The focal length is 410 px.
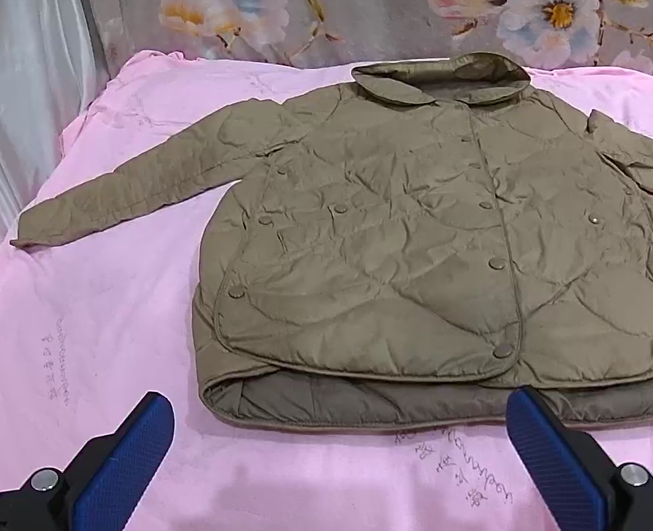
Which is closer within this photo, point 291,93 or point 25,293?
point 25,293

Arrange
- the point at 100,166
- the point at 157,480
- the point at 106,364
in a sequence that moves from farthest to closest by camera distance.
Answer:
the point at 100,166, the point at 106,364, the point at 157,480

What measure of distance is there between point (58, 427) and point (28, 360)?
0.10 meters

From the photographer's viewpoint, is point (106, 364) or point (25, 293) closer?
point (106, 364)

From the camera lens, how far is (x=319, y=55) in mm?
750

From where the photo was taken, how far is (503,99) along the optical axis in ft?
1.75

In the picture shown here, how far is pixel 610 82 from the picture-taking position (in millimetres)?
610

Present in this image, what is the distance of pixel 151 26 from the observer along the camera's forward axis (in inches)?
28.10

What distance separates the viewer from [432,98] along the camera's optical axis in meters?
0.57

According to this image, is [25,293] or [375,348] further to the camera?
[25,293]

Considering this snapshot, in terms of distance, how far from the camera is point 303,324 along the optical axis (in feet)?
0.94

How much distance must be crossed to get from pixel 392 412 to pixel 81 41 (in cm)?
80.2

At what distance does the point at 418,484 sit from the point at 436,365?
0.08m

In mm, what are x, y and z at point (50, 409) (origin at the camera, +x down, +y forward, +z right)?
(125, 281, -243)

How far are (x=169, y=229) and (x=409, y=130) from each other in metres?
0.33

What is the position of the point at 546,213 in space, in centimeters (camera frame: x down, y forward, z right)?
(-5.2, 35.8, 21.6)

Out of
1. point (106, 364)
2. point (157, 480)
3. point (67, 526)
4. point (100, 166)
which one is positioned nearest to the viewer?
point (67, 526)

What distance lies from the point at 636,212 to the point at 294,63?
68.6cm

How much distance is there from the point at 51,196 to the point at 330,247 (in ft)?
1.56

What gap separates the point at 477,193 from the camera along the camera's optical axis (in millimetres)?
393

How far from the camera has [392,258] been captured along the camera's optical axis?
340 mm

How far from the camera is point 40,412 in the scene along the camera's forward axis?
10.99 inches

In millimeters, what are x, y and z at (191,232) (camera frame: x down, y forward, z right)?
(-37, 437, -151)
